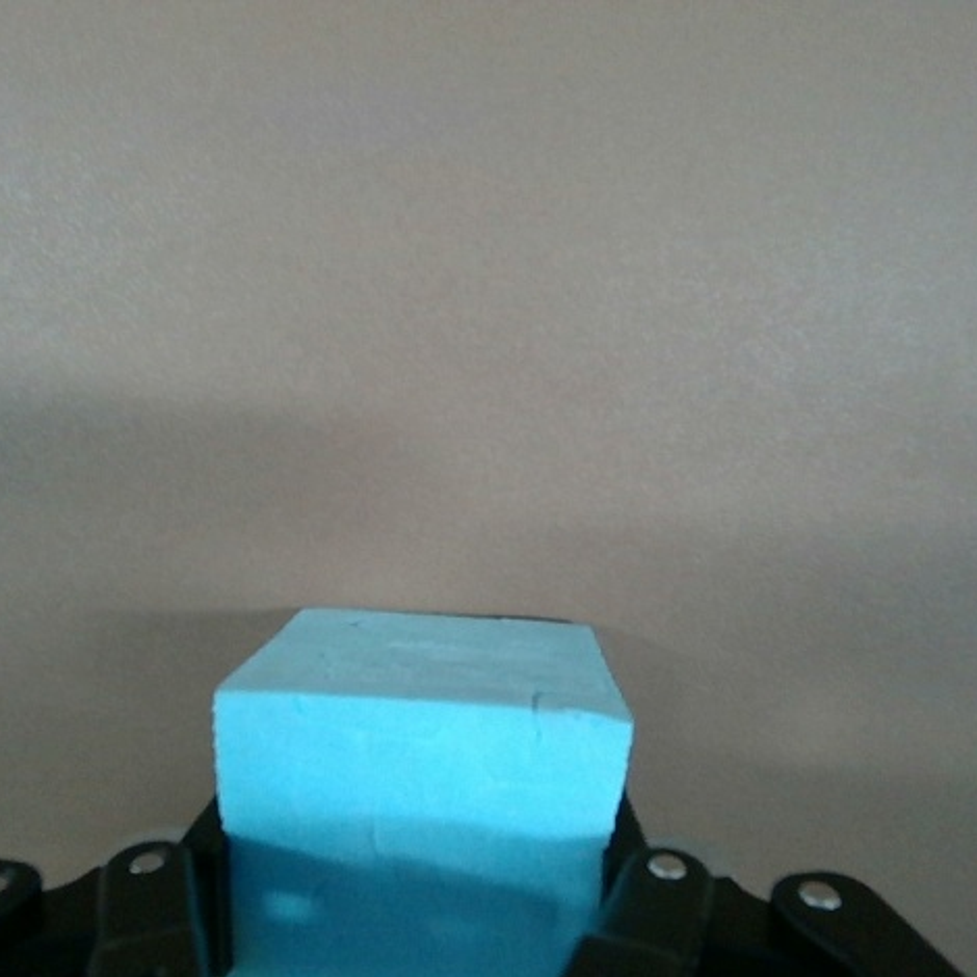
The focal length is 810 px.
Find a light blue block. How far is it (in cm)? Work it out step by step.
Position in the image: (420, 770)
Endpoints: (221, 803), (618, 803)
Size in pixels = 618 - 221 = 397 px
True size: about 6.0 cm
Distance = focal length * true size / size in pixels = 810 * 6.0 / 397 = 12.2 cm
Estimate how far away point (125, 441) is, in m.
0.167
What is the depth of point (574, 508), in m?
0.173
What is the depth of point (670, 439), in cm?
17.3
